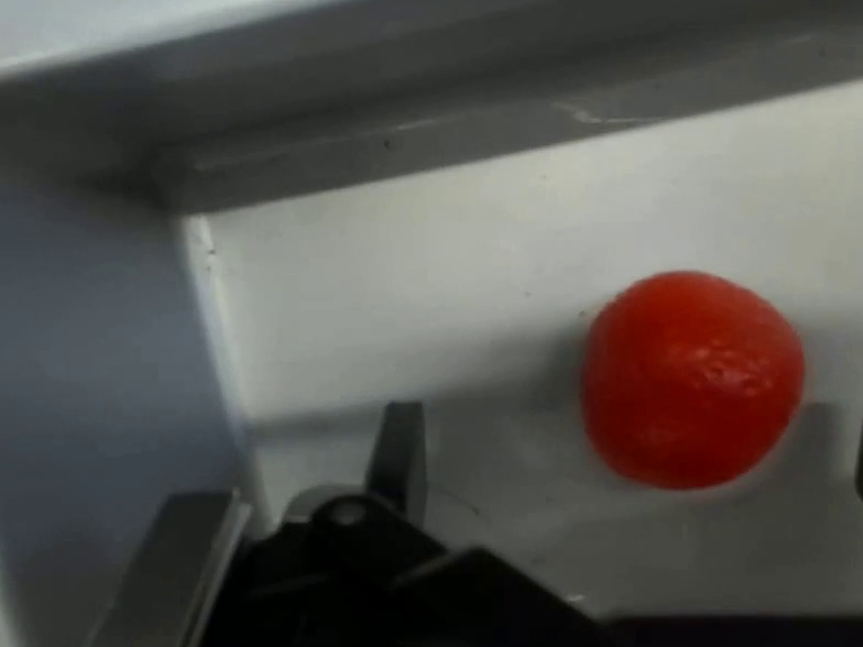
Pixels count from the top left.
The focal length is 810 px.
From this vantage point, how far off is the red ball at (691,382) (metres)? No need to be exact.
roughly 0.16 metres

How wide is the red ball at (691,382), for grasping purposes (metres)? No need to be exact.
roughly 0.04 metres

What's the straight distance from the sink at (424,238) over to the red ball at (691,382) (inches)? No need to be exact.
roughly 3 inches

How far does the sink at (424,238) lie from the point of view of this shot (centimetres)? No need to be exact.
roughly 18 centimetres

